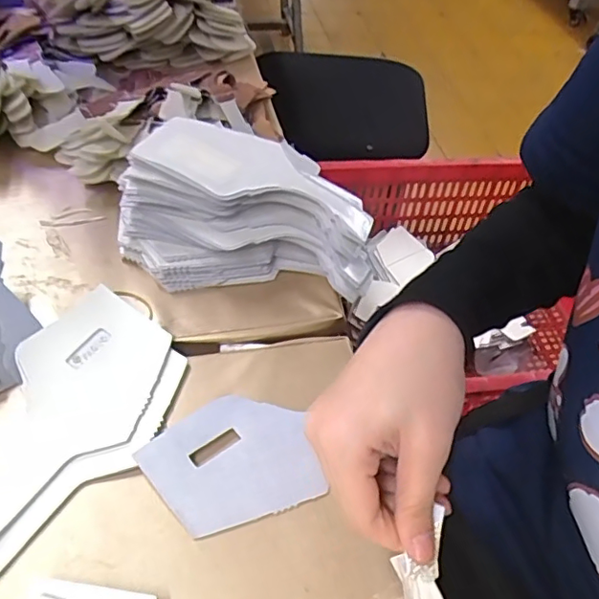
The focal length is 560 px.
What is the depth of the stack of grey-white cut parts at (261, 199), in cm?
45.3
